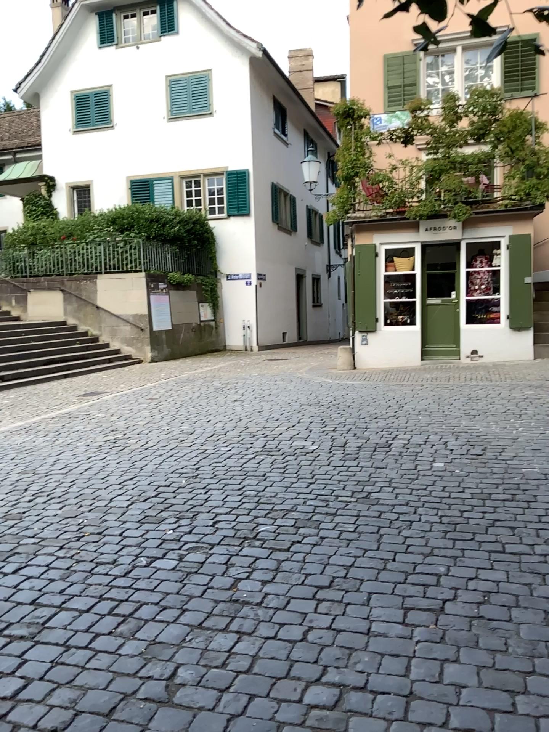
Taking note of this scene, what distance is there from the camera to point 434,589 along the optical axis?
3.00m

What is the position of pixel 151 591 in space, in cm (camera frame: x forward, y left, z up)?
(313, 64, -118)

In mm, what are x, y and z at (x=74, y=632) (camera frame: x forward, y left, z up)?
(2789, 924, -1231)

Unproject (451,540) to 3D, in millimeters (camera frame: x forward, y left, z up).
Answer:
(3564, -1034, -1036)

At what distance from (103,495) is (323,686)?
2831 millimetres

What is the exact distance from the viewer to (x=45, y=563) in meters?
3.56

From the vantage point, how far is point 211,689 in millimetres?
2334

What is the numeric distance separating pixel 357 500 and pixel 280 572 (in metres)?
1.19

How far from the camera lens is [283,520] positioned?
13.2 ft

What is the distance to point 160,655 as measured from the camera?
2.57 m

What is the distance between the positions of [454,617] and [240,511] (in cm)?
183

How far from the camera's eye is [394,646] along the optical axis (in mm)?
2547

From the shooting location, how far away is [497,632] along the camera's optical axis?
2.61m

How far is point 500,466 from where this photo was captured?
491 cm

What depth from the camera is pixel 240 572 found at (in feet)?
10.9
